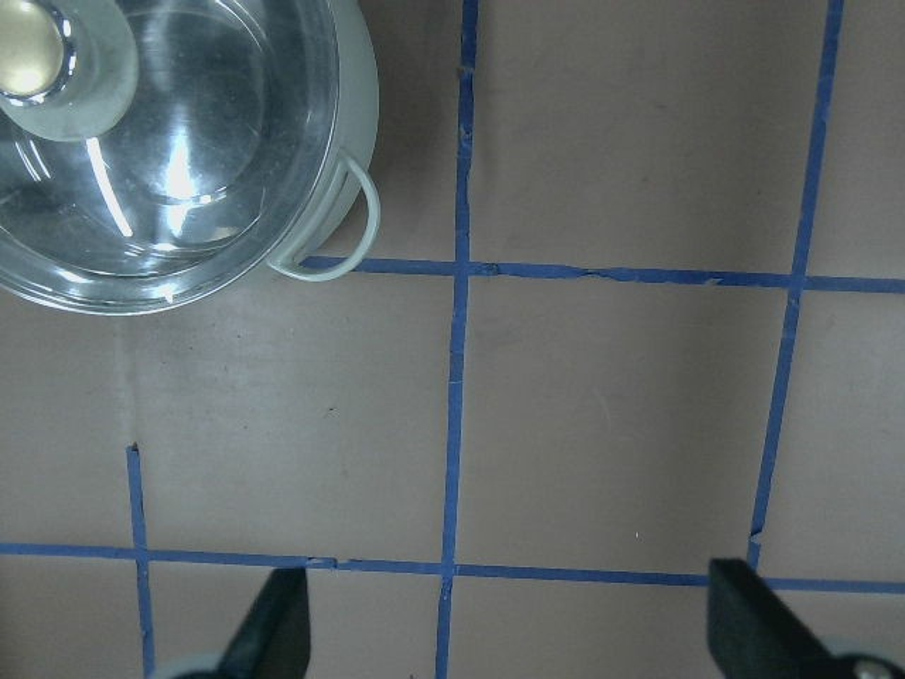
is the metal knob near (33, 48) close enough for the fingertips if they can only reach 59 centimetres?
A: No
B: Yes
B: Yes
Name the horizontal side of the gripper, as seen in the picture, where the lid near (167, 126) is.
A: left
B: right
A: left
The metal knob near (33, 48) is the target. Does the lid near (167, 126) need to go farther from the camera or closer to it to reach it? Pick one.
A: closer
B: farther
A: closer
